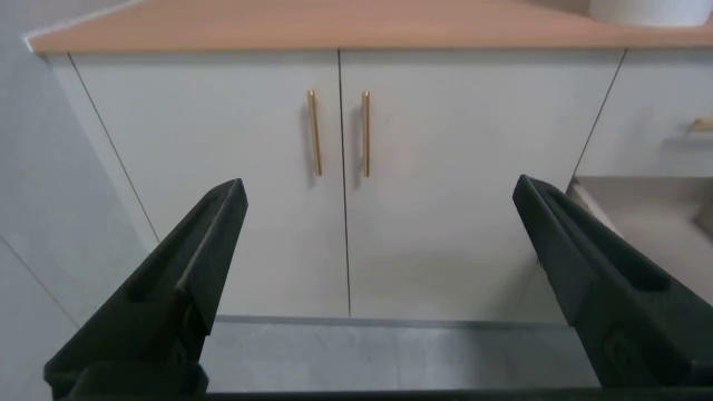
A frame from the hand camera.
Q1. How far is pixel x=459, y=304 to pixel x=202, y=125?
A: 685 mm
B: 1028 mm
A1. A: 685 mm

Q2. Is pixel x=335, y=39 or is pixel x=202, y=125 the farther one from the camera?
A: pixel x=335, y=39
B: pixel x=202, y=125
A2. B: pixel x=202, y=125

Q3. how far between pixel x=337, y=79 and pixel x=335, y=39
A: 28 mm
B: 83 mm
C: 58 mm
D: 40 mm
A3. C: 58 mm

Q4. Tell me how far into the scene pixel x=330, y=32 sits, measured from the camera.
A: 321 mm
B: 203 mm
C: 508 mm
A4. C: 508 mm

